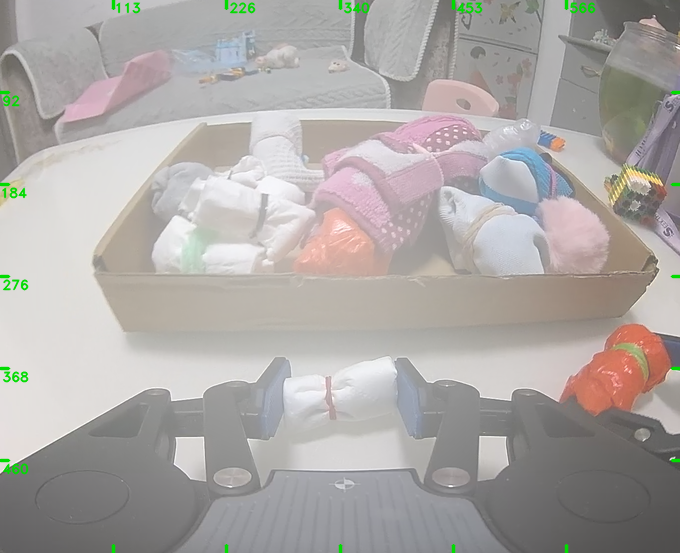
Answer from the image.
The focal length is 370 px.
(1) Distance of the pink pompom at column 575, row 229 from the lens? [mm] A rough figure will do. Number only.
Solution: 191
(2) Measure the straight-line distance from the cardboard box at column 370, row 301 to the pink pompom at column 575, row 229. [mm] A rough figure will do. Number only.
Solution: 138
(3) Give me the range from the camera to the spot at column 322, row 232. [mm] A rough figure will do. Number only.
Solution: 170
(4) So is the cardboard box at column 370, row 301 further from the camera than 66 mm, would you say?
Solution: yes
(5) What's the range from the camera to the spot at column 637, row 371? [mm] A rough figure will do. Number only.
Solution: 122
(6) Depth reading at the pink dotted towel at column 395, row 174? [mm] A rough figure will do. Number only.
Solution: 186
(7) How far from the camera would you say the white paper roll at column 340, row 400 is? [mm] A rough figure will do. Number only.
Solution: 132
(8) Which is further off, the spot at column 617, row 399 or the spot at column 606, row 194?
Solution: spot at column 606, row 194
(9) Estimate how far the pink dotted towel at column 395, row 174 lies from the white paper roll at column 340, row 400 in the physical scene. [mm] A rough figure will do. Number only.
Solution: 116
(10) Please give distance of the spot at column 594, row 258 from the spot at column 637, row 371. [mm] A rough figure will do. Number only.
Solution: 91
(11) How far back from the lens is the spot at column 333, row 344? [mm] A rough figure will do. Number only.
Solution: 186
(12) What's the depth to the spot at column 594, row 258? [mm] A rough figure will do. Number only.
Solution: 191
